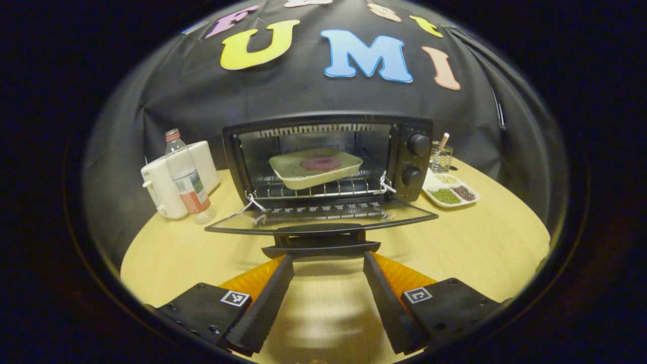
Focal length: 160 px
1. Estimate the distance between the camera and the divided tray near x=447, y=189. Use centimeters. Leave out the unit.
33.3
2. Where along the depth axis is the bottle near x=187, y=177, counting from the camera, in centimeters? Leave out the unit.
23.9
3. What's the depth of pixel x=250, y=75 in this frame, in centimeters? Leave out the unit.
40.9
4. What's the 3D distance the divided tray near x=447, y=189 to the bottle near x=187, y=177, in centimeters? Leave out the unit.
60.5
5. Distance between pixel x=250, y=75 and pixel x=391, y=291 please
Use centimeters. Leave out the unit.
69.1
